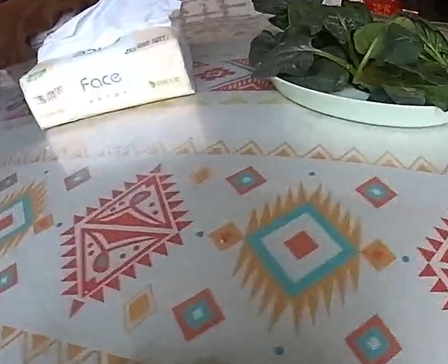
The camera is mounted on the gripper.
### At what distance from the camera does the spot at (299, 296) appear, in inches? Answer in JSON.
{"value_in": 5.9}

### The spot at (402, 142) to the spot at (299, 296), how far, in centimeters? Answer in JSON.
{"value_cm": 13.8}

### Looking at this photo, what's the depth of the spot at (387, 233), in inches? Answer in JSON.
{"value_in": 6.8}

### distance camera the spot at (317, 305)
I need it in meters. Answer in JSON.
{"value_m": 0.145}

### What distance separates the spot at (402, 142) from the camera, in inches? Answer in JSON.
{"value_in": 9.1}

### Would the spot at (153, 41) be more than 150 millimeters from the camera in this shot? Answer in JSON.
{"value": true}

